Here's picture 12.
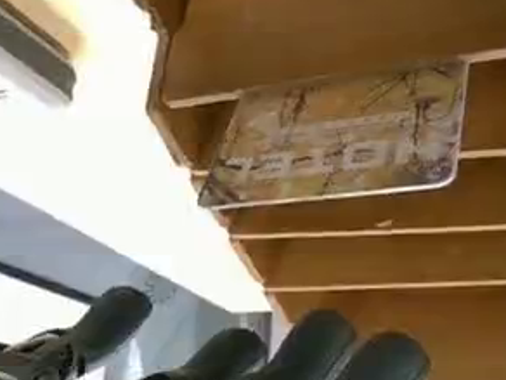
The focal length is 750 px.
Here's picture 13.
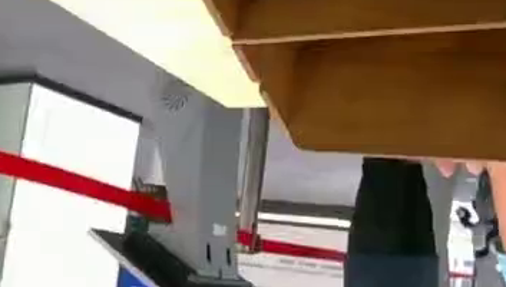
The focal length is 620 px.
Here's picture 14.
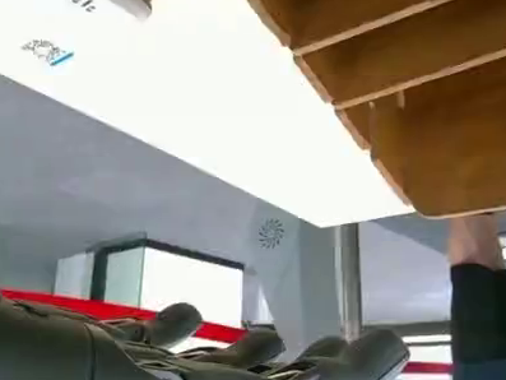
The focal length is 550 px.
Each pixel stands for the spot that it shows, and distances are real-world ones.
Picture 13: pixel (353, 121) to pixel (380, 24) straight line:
5.8cm
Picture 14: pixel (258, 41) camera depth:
33.8cm
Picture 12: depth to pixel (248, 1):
20.1cm
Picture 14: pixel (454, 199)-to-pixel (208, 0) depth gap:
10.5cm
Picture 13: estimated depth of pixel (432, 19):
20.6cm
